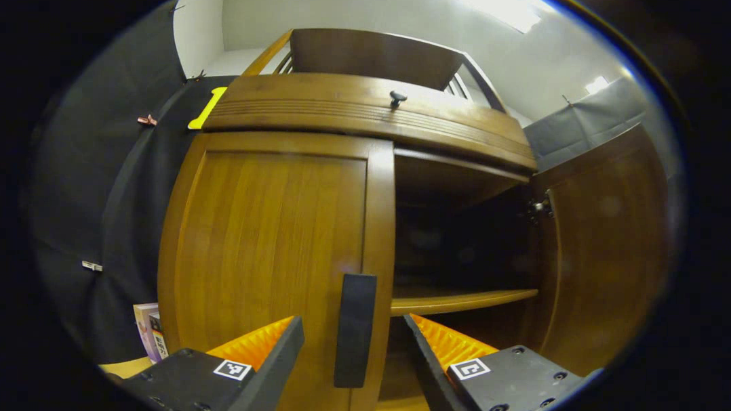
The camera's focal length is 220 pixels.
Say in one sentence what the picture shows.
The picture shows a gripper with orange finger pads in front of a wooden cabinet that has one door open.
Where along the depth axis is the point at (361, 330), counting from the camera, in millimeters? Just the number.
171
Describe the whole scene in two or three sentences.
A wide-angle view looks at a brown wooden cabinet with its left door closed and its right door standing open, showing a shelf inside. A dark vertical handle is on the closed door, and two gripper fingers with orange pads and black-and-white markers reach in from the bottom. Dark sheeting hangs on the left, with a pale wall and bright lights above.
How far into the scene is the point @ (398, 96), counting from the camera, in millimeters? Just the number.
283
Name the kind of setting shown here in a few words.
Indoors, in front of a wooden cabinet
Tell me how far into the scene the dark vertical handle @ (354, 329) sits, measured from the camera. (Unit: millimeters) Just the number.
171
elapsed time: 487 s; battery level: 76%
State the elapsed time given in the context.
The elapsed time is 487 s.
